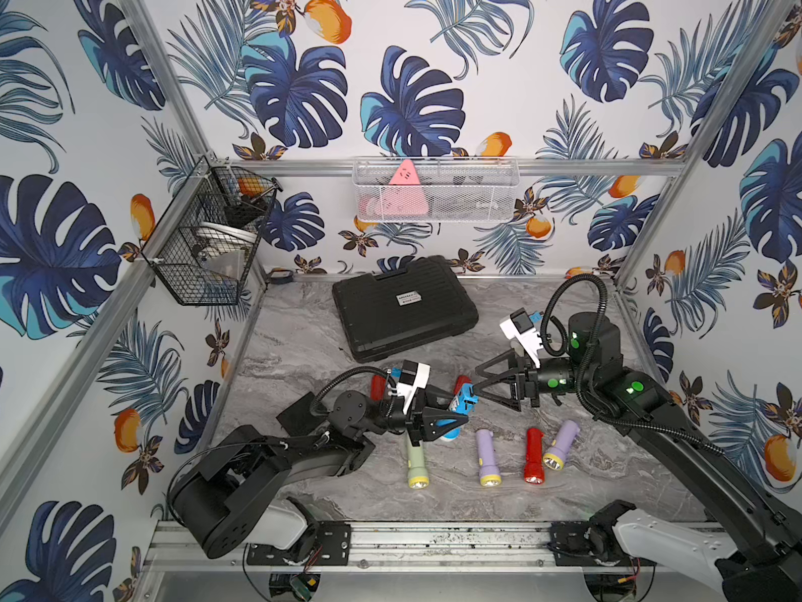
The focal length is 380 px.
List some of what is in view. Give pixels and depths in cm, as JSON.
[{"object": "red flashlight front", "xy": [535, 472], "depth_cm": 82.3}, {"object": "black plastic tool case", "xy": [384, 312], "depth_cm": 106.8}, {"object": "black wire basket", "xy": [200, 253], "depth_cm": 85.4}, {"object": "aluminium base rail", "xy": [378, 546], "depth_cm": 77.2}, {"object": "pink triangle item", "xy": [404, 196], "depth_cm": 91.2}, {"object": "small black box", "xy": [289, 418], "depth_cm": 89.7}]
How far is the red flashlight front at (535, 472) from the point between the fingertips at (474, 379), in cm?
33.0
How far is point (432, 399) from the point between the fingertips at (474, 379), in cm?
9.2
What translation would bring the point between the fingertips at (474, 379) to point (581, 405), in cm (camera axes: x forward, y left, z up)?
-9.4, -14.4, -2.4
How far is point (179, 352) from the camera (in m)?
0.86
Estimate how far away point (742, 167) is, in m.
0.80
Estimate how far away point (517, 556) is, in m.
0.75
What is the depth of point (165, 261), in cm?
75.8
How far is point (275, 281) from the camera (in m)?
1.24
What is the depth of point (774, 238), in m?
0.72
